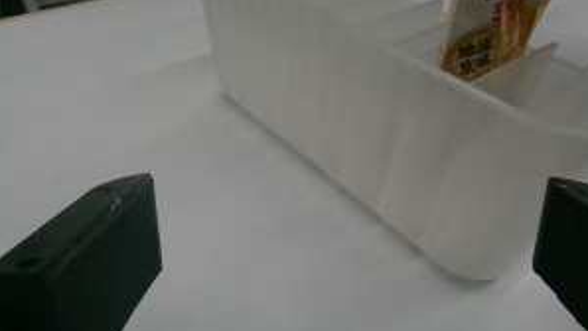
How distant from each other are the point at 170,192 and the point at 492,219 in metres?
0.157

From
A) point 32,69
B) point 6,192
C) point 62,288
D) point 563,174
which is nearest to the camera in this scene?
point 62,288

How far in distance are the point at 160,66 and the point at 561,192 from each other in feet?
1.001

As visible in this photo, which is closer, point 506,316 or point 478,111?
point 478,111

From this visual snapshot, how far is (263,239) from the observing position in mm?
207

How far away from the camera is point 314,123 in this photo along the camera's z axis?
22.1 cm

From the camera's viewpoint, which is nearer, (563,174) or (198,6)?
(563,174)

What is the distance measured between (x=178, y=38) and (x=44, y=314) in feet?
1.090

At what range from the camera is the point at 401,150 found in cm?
17.9

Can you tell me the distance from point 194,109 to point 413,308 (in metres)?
0.186

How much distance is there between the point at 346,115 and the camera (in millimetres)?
197

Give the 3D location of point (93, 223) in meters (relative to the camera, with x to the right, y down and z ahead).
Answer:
(-0.035, 0.010, 0.075)

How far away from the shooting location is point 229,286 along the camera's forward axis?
18.7 centimetres

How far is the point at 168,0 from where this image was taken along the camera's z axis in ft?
1.400

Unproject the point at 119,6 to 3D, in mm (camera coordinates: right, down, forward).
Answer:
(-166, -151, 411)

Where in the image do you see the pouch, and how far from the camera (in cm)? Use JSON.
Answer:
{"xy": [502, 0], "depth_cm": 19.5}

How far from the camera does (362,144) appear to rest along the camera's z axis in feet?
0.649

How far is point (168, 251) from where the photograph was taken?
201mm
